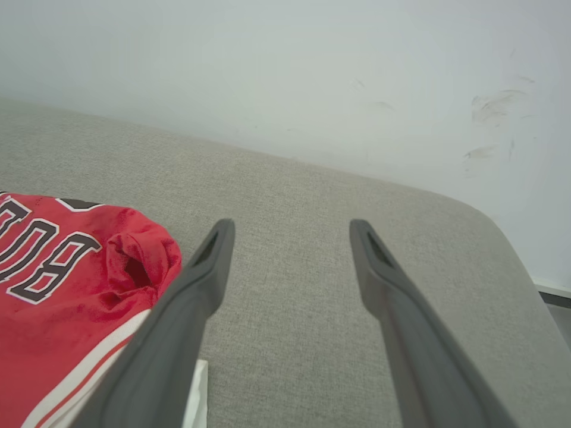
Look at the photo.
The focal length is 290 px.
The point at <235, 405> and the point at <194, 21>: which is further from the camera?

point at <194, 21>

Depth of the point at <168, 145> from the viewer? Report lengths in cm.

43.1

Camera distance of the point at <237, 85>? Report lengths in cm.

55.3

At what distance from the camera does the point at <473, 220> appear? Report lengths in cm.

42.8

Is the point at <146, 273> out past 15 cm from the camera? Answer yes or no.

yes

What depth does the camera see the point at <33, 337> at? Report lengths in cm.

19.5

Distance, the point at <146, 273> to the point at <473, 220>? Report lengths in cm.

44.1

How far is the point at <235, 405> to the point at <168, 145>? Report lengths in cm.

36.0

